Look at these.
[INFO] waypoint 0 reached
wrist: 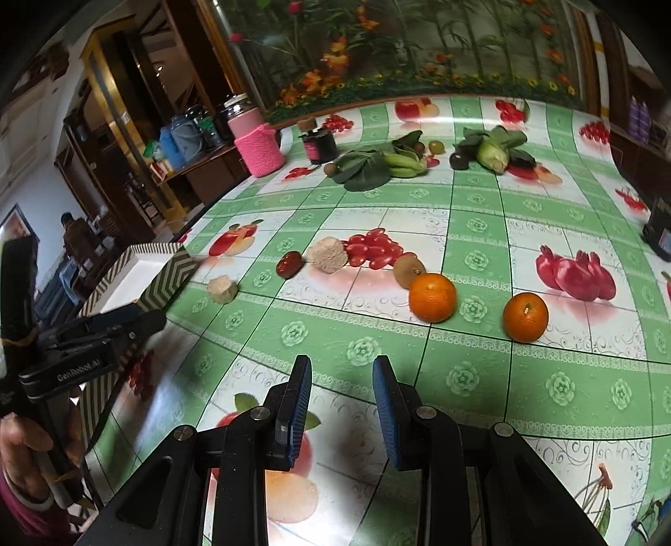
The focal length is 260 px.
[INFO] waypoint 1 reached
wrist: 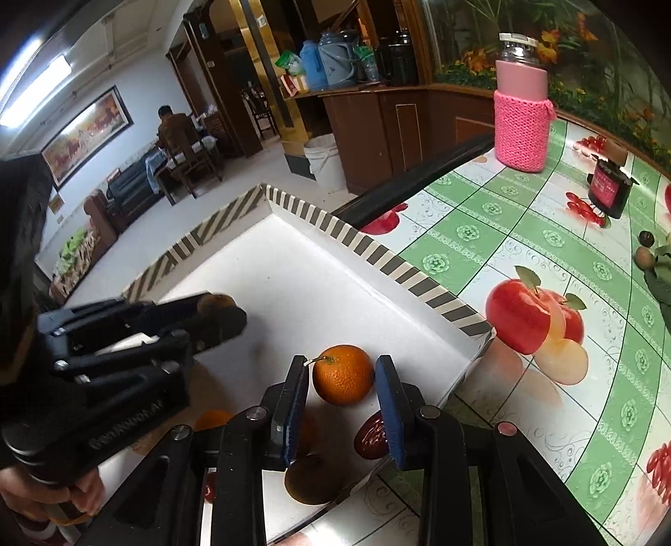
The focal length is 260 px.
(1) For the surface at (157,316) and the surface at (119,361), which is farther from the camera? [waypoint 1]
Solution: Looks like the surface at (157,316).
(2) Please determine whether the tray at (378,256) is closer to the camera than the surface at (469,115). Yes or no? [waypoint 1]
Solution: yes
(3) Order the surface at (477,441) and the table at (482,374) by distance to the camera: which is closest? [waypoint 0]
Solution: Going with the surface at (477,441).
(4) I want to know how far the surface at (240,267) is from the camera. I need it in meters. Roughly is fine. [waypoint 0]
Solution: The surface at (240,267) sits about 0.28 m away.
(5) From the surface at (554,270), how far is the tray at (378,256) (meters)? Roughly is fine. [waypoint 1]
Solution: Roughly 0.15 m in a straight line.
